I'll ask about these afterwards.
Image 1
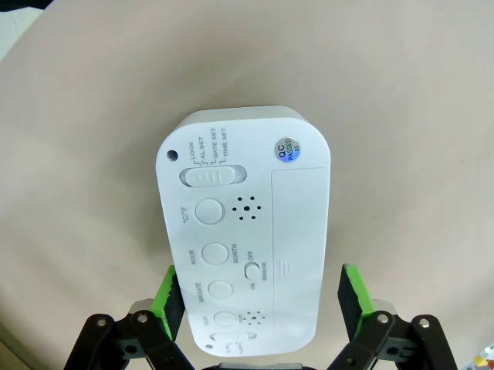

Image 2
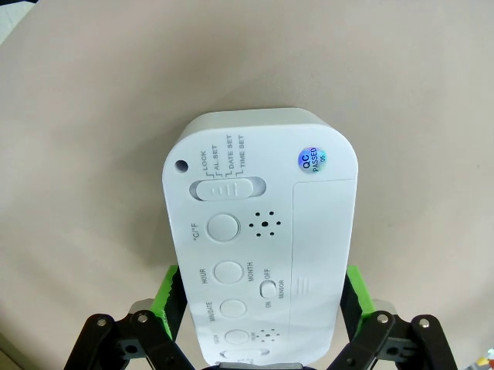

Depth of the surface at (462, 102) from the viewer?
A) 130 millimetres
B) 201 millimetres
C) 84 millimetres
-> A) 130 millimetres
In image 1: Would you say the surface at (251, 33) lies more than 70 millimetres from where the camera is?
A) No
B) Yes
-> B) Yes
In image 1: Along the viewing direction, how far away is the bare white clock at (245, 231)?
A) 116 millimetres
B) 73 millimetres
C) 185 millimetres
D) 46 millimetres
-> A) 116 millimetres
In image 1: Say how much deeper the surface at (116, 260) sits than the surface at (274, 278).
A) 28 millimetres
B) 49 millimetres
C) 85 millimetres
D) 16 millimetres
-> B) 49 millimetres
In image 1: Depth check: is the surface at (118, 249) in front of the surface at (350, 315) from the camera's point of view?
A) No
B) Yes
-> A) No
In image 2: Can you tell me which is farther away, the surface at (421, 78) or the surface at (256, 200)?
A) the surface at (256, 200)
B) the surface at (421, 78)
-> B) the surface at (421, 78)
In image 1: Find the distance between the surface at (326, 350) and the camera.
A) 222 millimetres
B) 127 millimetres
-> A) 222 millimetres
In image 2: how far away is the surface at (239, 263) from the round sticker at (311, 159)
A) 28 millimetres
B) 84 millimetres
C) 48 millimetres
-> C) 48 millimetres
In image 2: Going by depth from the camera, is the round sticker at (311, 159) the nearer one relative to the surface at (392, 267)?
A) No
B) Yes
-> B) Yes
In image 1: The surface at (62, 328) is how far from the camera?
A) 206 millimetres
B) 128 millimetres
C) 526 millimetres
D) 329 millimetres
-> A) 206 millimetres
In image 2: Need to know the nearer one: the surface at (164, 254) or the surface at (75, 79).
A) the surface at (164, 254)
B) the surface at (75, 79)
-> B) the surface at (75, 79)
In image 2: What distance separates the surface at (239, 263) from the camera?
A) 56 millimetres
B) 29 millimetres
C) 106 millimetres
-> C) 106 millimetres
